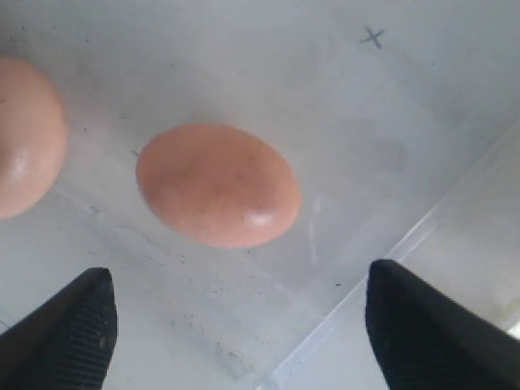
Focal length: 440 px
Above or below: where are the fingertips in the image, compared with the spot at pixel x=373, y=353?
The fingertips appear above the spot at pixel x=373, y=353 in the image.
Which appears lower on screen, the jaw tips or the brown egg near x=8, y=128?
The jaw tips are lower in the picture.
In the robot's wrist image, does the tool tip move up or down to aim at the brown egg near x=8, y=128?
I'd say up.
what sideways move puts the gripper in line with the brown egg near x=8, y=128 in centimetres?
Around 7.4 cm to the left.
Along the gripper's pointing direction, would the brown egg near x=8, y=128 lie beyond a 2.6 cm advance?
Yes
